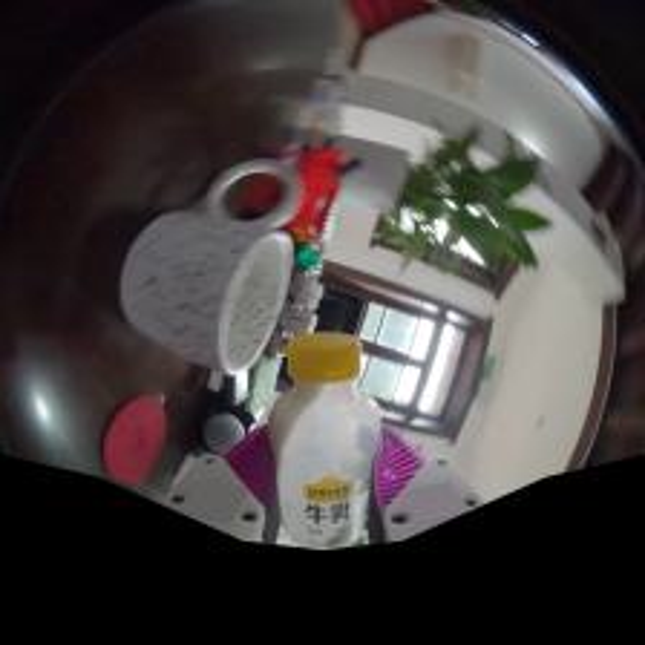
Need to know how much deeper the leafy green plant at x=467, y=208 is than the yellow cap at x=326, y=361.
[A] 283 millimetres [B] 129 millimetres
[A]
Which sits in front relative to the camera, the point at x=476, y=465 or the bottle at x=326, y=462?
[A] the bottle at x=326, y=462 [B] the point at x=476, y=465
[A]
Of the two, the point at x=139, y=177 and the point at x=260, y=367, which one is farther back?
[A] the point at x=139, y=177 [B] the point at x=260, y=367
[B]
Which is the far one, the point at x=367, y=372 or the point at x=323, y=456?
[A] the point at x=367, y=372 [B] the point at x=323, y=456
[A]
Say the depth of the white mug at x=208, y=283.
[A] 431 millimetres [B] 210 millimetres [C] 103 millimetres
[C]
